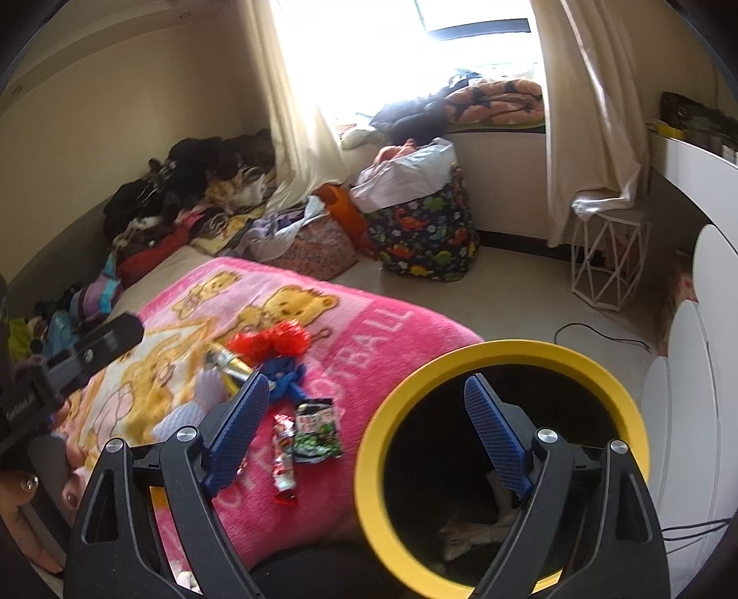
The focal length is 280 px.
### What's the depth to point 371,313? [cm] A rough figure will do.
42 cm.

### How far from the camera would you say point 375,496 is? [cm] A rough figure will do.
19 cm.

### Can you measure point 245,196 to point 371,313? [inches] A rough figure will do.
62 in.

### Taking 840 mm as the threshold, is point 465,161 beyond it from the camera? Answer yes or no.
Yes.

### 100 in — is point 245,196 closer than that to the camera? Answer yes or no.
Yes.

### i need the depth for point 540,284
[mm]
1109 mm.

